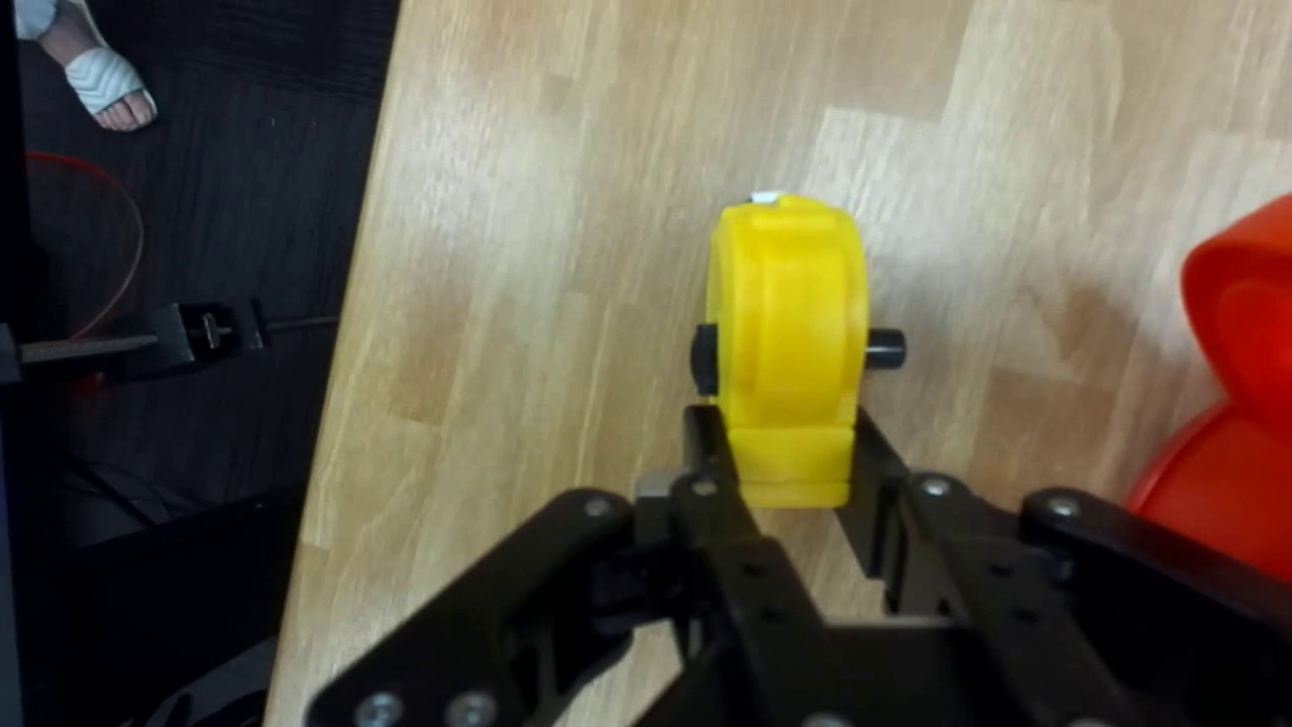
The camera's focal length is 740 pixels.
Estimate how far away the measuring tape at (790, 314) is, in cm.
15.8
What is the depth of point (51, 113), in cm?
116.4
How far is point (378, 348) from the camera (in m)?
0.21
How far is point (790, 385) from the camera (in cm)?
14.8
